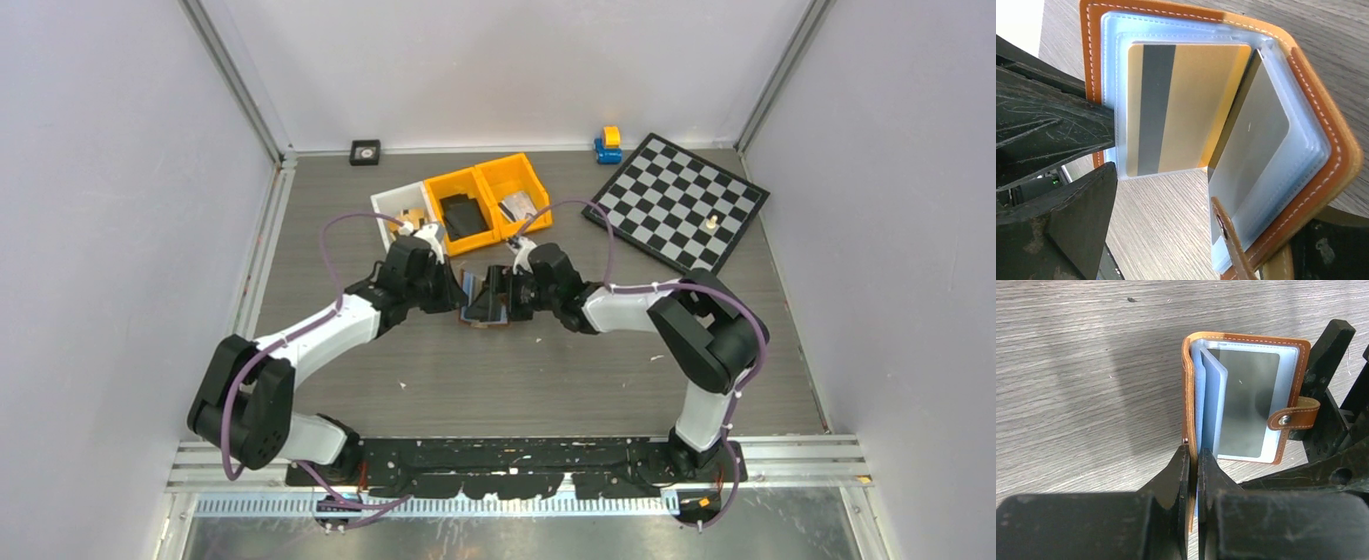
Q: The spot at x=1202, y=439 or the spot at x=1171, y=329, which one's closer?
A: spot at x=1202, y=439
Q: How far is the snap strap at x=1295, y=417 to the spot at x=1090, y=422, in meters? Number only.
A: 0.152
Q: Which one is farther, camera-wise: the spot at x=1356, y=357 or the snap strap at x=1295, y=417?
A: spot at x=1356, y=357
Q: Is the spot at x=1053, y=320 in excess of 0.08m from the lens? Yes or no?
A: Yes.
Q: Which one is deeper in the image, the spot at x=1090, y=422 or the spot at x=1325, y=343?
A: spot at x=1090, y=422
